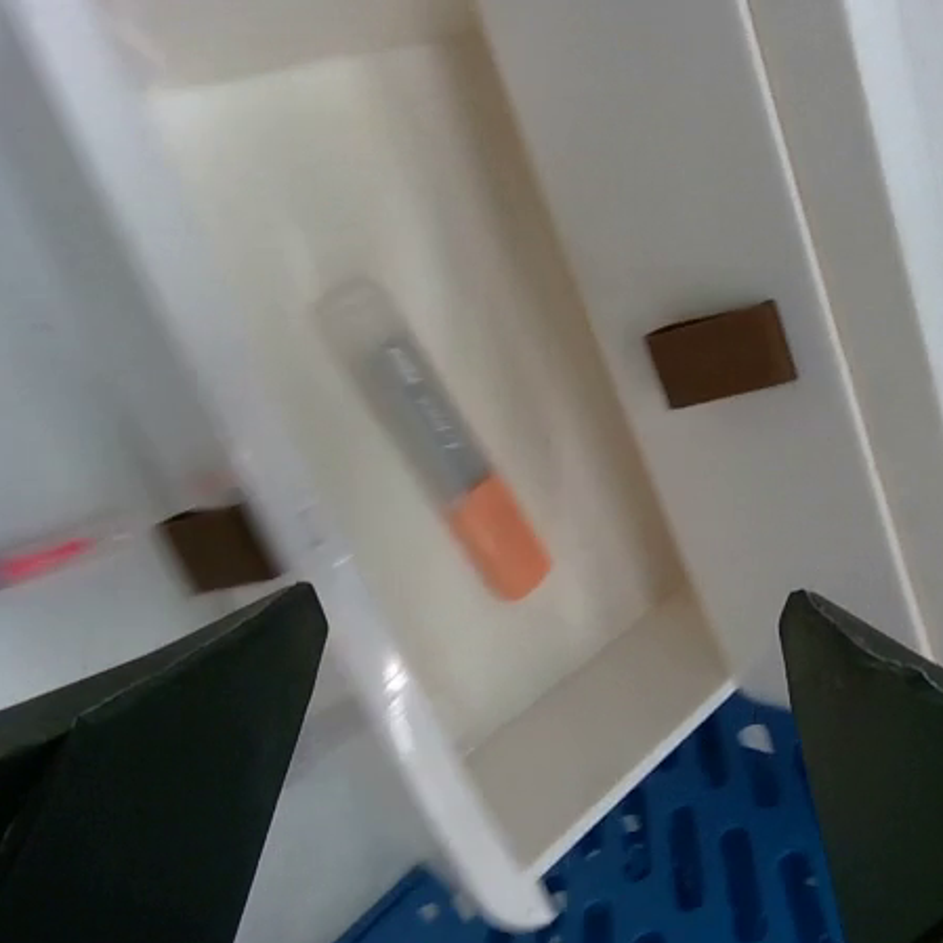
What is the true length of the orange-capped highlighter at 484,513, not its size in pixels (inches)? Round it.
5
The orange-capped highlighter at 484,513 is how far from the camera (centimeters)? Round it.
27
